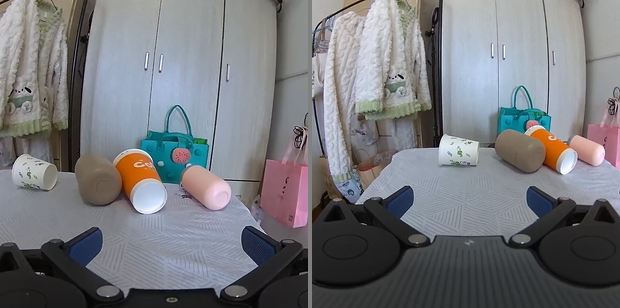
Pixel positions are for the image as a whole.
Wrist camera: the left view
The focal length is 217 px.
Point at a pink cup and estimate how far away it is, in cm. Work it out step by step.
Location: (206, 187)
Edge pixels: (197, 200), (213, 174)
Size in pixels = √((213 - 197)² + (200 - 174)²) = 31 px
Real size ≈ 5.9 cm
Distance from the camera = focal length × real size / size in pixels = 217 × 5.9 / 31 = 41.3 cm
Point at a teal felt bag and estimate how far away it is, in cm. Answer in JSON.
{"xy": [174, 157], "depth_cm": 91.0}
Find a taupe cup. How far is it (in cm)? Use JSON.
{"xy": [97, 179], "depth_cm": 34.0}
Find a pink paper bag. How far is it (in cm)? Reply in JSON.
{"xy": [286, 192], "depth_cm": 86.6}
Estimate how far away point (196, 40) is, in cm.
96.8
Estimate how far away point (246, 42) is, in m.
0.99
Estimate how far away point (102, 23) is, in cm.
87.0
